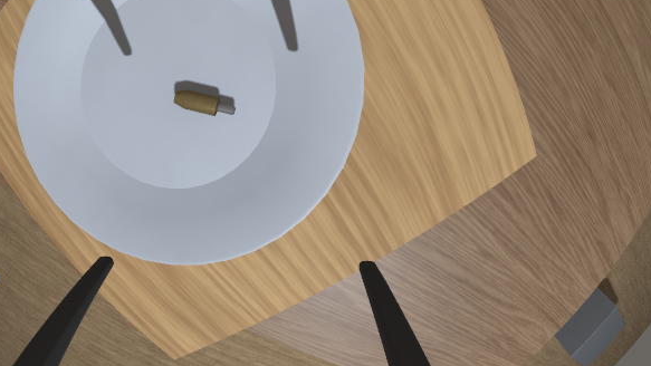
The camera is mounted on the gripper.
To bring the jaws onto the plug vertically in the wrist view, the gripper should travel 4.2 cm up.
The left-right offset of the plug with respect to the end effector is 2.7 cm left.
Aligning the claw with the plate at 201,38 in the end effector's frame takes 2.9 cm left and 8.1 cm up.
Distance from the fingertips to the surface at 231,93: 12.0 cm.
